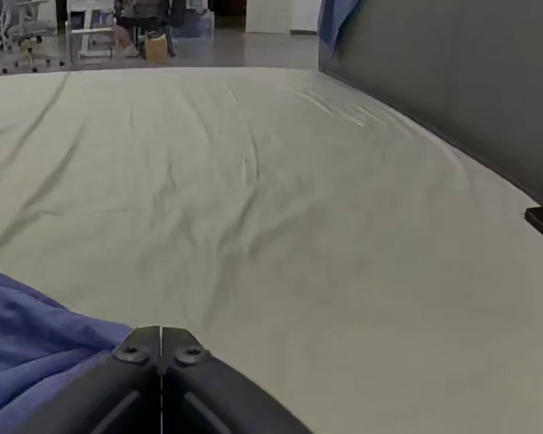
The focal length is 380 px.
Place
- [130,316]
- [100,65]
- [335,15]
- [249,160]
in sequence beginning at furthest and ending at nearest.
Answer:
[100,65], [335,15], [249,160], [130,316]

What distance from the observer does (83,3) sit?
9.210 feet

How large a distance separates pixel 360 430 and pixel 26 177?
1.794 feet

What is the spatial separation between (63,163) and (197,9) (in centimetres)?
603.8

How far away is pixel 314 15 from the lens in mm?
6995

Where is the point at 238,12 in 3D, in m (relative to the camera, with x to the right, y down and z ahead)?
(-0.463, -3.819, 6.551)

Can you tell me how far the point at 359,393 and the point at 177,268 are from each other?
220 mm

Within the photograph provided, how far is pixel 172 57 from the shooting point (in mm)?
4016

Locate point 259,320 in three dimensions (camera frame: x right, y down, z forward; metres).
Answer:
(-0.009, 0.097, 0.356)

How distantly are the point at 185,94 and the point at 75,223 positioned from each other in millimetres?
632

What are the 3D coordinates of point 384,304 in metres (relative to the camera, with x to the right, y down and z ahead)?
(0.121, 0.092, 0.396)

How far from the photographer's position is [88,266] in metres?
0.373

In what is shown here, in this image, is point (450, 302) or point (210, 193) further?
point (210, 193)

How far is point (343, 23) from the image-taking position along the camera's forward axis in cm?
114.0

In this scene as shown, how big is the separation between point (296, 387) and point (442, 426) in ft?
0.432

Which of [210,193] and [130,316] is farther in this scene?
[210,193]

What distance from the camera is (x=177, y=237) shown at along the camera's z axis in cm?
44.2

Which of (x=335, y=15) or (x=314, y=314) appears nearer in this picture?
(x=314, y=314)

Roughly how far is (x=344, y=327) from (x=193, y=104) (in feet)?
2.255

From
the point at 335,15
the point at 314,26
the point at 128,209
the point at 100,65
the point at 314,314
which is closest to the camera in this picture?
the point at 314,314

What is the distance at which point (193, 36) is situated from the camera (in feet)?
18.707

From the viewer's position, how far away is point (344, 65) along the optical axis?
120.9 cm

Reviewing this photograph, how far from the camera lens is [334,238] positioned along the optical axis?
1.589 feet
